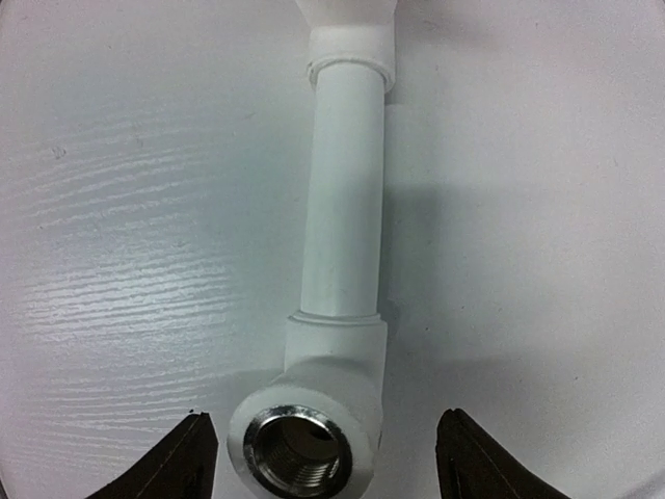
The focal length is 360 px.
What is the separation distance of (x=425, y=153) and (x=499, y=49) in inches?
3.43

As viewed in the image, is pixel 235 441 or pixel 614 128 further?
pixel 614 128

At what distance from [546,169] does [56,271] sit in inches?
9.13

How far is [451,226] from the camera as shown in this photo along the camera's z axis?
5.72 inches

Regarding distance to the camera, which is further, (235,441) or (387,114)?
(387,114)

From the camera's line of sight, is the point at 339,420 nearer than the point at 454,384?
Yes

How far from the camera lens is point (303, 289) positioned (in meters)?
0.112

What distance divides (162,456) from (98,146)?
12.2 centimetres

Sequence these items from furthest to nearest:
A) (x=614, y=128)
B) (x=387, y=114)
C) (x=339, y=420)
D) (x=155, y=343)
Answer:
(x=614, y=128) → (x=387, y=114) → (x=155, y=343) → (x=339, y=420)

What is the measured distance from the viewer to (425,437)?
137 mm

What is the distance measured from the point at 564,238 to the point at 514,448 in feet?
0.360

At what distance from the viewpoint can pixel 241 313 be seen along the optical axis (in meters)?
0.129

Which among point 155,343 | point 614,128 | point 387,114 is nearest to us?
point 155,343

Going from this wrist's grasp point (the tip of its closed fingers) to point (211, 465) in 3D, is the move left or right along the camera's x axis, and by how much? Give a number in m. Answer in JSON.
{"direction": "left", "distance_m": 0.029}

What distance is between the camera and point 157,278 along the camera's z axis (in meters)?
0.125

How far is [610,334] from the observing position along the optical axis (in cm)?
15.9

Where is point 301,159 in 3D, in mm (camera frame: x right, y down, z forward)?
(-9, -36, 137)

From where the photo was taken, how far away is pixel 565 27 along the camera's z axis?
0.173 meters

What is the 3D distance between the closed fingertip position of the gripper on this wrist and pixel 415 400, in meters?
0.057

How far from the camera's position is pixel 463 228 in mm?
146

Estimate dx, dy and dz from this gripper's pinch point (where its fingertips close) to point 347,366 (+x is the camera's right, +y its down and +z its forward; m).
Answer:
(0.004, -0.018, 0.006)

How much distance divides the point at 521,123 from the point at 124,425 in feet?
0.756

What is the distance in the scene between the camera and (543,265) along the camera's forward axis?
0.500 ft

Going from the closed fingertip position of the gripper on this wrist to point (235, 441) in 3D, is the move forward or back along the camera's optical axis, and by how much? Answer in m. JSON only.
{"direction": "back", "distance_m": 0.017}

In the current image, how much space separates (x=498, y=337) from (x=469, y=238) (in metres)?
0.047

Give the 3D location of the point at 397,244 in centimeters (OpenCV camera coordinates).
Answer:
(2.9, -0.2, 14.1)

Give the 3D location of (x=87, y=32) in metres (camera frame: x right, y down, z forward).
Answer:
(-0.116, -0.106, 0.125)
